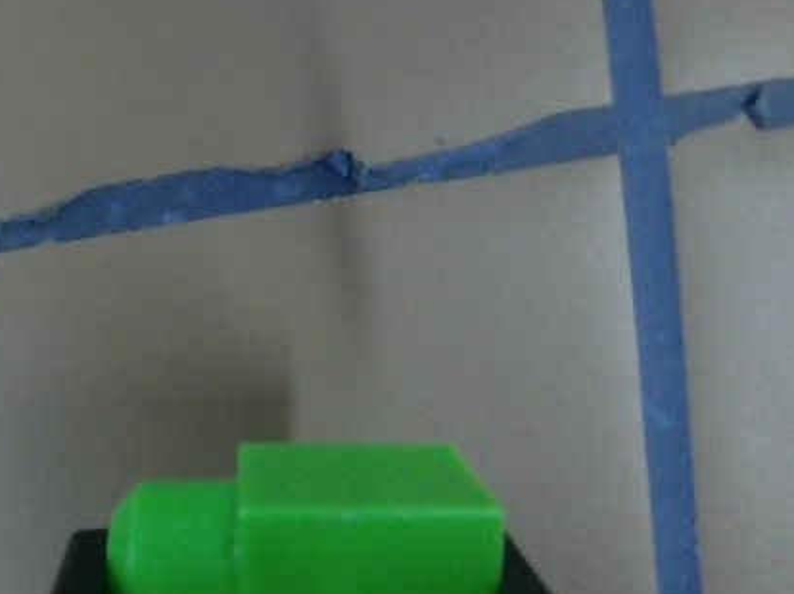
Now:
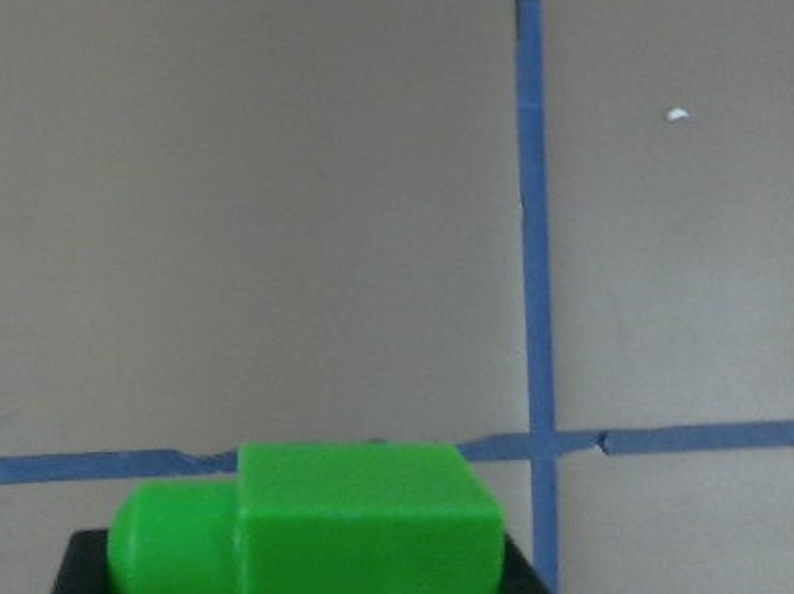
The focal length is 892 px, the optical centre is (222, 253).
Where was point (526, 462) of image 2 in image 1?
[612, 160]
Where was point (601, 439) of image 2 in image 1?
[750, 101]
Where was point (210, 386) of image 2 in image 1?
[6, 83]
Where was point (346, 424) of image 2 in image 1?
[270, 127]
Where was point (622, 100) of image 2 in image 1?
out of view
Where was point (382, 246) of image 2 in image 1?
out of view
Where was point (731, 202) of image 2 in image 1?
out of view
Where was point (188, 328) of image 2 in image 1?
out of view
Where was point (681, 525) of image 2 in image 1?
out of view
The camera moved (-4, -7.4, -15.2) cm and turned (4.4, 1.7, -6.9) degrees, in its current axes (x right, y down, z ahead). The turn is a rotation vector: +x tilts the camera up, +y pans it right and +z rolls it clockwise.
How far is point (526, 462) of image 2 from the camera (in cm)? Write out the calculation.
In image 1: (612, 160)
Lens distortion: small
Corrected for the turn = (612, 160) rotated by (-4.4, -1.7, 6.9) degrees = (584, 275)
Shift in y = 275 - 462 = -187 px
Pixels from centre = 275 - 253 = 22 px
Depth = (focal length · move down - pixels from centre · move ahead) / shift = (892 · (-7.4) - 22 · (-15.2)) / (-187) = (-6600.8 - (-334.4)) / (-187) = -6266.4 / (-187) = 33.5 cm
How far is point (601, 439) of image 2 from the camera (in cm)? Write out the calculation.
In image 1: (750, 101)
Lens distortion: small
Corrected for the turn = (750, 101) rotated by (-4.4, -1.7, 6.9) degrees = (721, 234)
Shift in y = 234 - 439 = -205 px
Pixels from centre = 234 - 253 = -19 px
Depth = (focal length · move down - pixels from centre · move ahead) / shift = (892 · (-7.4) - (-19) · (-15.2)) / (-205) = (-6600.8 - 288.8) / (-205) = -6889.6 / (-205) = 33.6 cm
